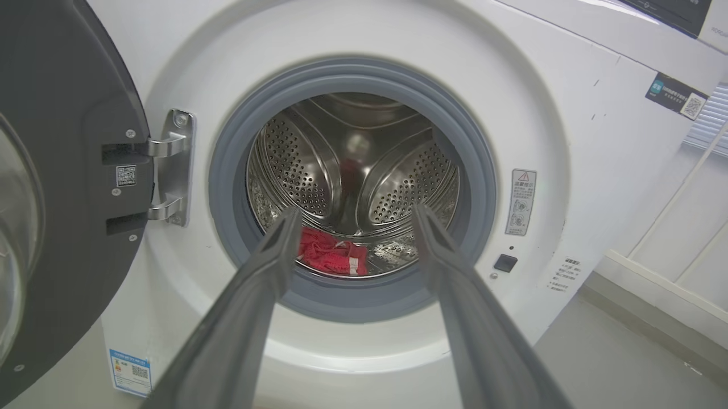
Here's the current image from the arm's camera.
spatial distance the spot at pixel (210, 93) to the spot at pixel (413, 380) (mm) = 478
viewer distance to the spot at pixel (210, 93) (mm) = 296
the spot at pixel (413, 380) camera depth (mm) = 424
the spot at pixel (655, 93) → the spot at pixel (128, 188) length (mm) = 529
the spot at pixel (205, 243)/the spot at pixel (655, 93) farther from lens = spot at pixel (205, 243)
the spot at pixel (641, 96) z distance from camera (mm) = 264
